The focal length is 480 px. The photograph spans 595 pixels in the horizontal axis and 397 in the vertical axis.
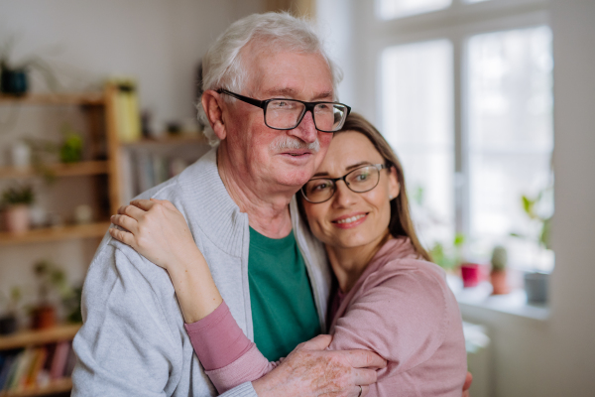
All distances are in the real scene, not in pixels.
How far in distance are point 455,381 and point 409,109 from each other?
2506mm

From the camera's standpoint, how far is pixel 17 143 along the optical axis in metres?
3.32

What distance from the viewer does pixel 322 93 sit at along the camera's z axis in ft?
4.07

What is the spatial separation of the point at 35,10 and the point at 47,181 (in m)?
1.23

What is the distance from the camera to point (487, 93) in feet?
9.78

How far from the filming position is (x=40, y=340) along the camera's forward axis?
3.09 meters

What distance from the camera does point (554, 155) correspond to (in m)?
2.17

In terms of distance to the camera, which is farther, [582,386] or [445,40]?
[445,40]

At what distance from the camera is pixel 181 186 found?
1206 mm

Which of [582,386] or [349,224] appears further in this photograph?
[582,386]

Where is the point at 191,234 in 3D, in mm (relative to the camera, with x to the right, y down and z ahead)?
(-255, 88, 1148)

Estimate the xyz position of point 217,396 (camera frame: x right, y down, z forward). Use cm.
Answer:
(-18, 45, 107)

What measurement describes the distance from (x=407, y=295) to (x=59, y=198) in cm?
309

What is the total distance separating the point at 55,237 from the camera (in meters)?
3.09

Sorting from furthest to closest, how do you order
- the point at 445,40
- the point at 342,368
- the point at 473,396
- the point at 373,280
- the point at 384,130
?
the point at 384,130, the point at 445,40, the point at 473,396, the point at 373,280, the point at 342,368

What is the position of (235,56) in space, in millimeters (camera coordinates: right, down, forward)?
(-157, -361, 1206)

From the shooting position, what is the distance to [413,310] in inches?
46.6

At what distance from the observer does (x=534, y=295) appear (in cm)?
262

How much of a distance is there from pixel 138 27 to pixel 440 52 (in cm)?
228

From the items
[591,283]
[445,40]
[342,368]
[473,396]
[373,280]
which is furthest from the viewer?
[445,40]

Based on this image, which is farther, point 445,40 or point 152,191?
point 445,40

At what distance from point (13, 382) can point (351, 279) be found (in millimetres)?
2616

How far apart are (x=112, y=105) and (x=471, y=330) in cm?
264
